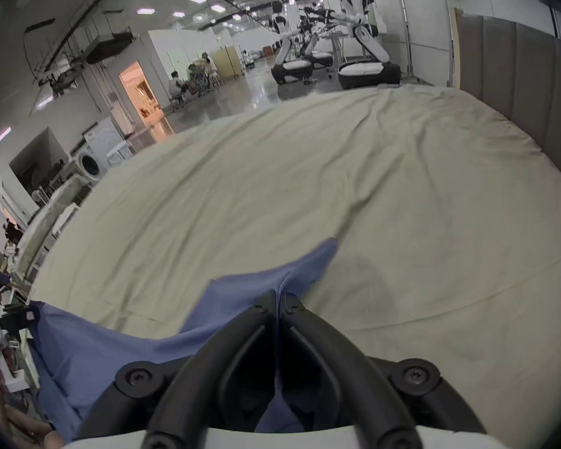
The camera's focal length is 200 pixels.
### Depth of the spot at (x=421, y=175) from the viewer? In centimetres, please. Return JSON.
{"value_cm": 25.6}

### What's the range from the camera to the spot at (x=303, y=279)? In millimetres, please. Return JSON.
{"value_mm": 204}

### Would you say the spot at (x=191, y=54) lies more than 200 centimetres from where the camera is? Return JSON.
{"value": true}

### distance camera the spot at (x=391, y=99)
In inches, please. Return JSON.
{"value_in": 19.0}

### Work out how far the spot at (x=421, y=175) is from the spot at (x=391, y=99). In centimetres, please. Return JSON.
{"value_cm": 41.1}

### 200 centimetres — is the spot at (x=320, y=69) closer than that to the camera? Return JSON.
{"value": false}

